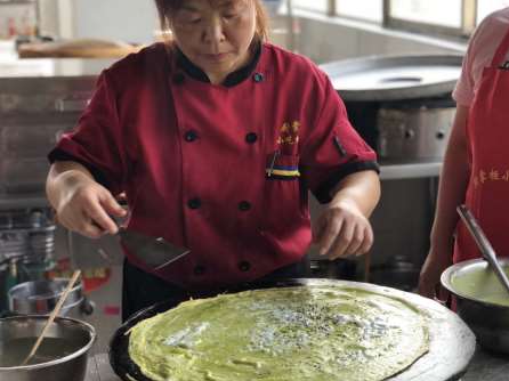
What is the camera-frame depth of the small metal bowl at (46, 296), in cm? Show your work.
Edge pixels: (7, 302), (94, 303)
True span parallel to the image plane ~ 27.2 cm
Span in pixels = sqrt((94 - 7)**2 + (303 - 302)**2) = 87 px
Focal length ~ 870 px
Distance = focal length * true span / span in pixels = 870 * 27.2 / 87 = 272.0 cm
